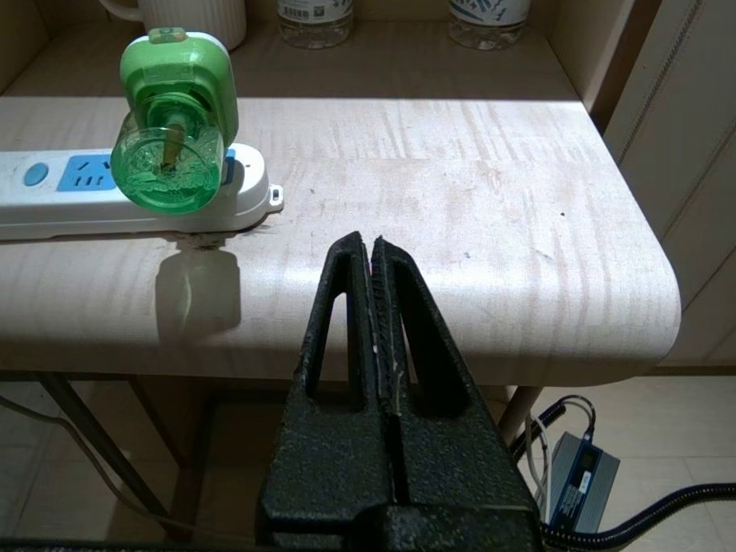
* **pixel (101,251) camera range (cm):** 29.8
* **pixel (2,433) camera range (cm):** 94.8
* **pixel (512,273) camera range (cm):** 30.1
